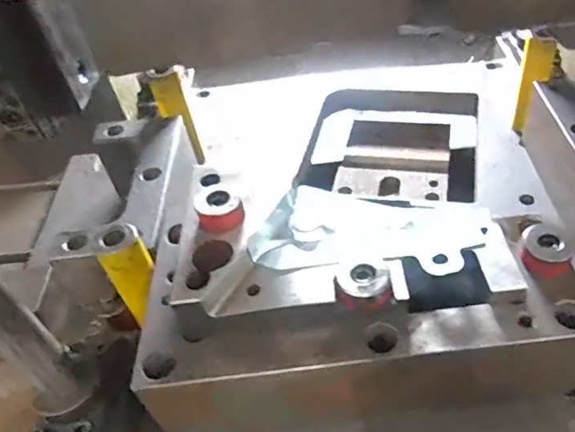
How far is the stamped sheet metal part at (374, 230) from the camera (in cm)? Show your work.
Endpoints: (253, 233), (485, 241)
Physical size ~ 21.8 cm
Apparent size = sqrt((485 - 253)**2 + (241 - 233)**2) = 232 px
Focal length ~ 530 px
Depth = focal length * physical size / apparent size = 530 * 21.8 / 232 = 49.8 cm
